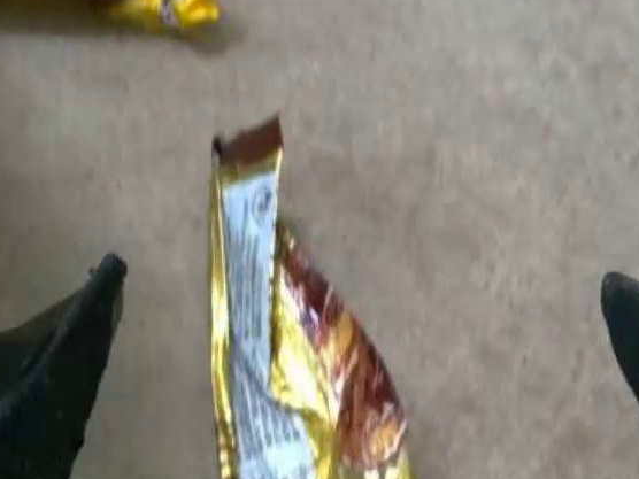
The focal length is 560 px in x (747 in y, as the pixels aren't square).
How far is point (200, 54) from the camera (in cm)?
31.9
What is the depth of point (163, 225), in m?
0.27
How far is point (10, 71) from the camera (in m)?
0.30
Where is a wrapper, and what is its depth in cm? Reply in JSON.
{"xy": [309, 426], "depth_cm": 21.9}
